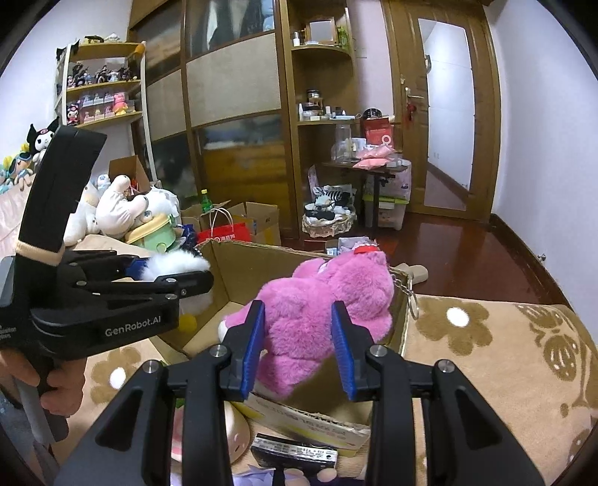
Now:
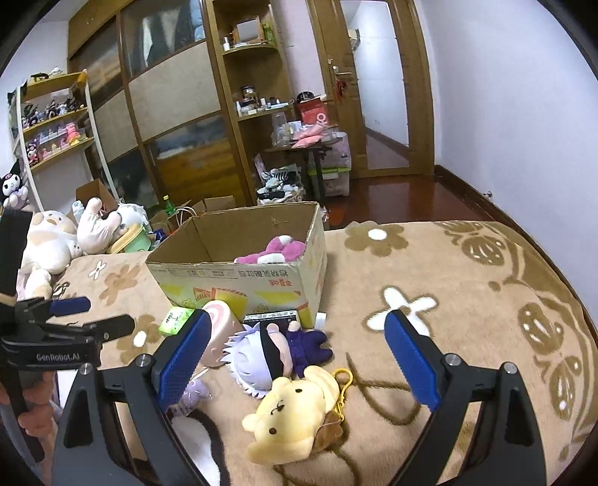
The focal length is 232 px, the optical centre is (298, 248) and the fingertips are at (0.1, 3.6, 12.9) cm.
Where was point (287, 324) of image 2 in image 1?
[318, 469]
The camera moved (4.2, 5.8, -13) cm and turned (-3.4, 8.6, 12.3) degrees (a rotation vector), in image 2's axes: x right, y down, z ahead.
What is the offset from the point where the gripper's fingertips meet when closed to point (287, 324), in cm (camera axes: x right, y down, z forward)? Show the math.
Same point in image 1: (318, 469)
Lens distortion: too large to triangulate
Estimated depth ≈ 24.9 cm
Right of the camera ≈ -1.1 cm
Down from the camera ≈ 8.5 cm
From the fingertips = (right, down, depth) − fingertips = (-1.1, 8.5, 24.9) − (0.1, 3.6, 12.9) = (-1.2, 4.9, 12.0) cm
Between the fingers? no
